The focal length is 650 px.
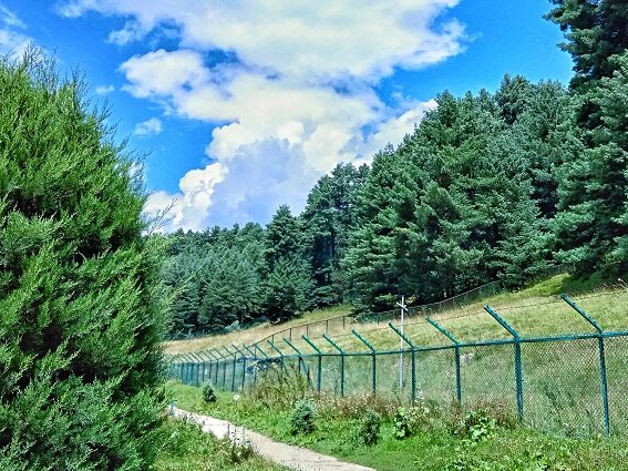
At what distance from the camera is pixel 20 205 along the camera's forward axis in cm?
393

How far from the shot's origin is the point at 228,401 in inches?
939

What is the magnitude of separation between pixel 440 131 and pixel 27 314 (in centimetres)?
5095

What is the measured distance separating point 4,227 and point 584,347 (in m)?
10.7

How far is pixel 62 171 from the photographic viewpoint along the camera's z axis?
12.9ft

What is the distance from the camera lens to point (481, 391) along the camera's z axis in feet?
40.5

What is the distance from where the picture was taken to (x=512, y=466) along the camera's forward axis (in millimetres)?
8493

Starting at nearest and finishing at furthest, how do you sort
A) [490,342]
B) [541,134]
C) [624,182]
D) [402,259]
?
[490,342] < [624,182] < [402,259] < [541,134]

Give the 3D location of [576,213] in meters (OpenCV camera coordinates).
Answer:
(12.87, -1.08, 31.72)

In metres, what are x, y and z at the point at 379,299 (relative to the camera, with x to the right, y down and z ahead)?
(5.37, 5.28, 53.54)

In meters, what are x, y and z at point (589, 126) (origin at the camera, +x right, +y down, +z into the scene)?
(14.35, -5.64, 33.65)

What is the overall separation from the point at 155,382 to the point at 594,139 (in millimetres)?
30471

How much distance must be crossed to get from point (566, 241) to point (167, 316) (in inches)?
1255

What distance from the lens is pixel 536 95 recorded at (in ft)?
241

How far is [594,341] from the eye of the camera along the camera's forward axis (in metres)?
11.3

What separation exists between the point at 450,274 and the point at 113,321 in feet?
147

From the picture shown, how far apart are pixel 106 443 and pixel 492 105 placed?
78.0m

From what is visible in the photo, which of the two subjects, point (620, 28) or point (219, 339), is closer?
point (620, 28)

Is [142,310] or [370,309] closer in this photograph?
[142,310]

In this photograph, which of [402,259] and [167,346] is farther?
[402,259]

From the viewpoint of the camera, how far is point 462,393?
12.6 meters

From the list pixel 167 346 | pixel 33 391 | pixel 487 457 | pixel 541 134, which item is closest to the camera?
pixel 33 391

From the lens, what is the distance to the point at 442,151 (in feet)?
164
